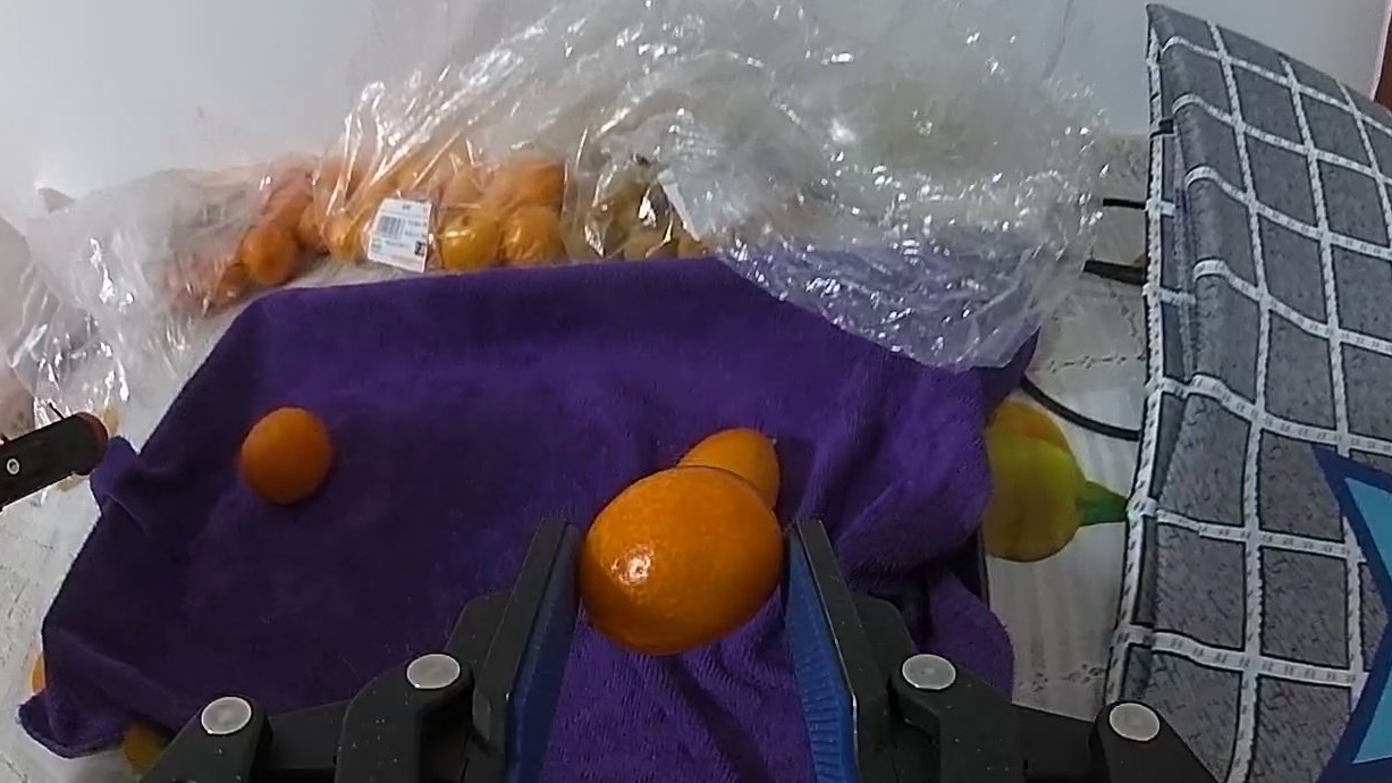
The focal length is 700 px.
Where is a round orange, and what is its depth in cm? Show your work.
Pixel: (745, 452)
Endpoints: (704, 440), (780, 477)
Apparent size = √((780 - 704)² + (477 - 440)²) = 85 px
Physical size ≈ 2.4 cm
Distance = focal length × physical size / apparent size = 700 × 2.4 / 85 = 19.8 cm
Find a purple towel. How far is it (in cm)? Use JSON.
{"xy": [481, 405], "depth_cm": 27.7}
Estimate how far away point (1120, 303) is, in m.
0.25
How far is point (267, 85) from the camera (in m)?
0.42
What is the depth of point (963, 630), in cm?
14.7
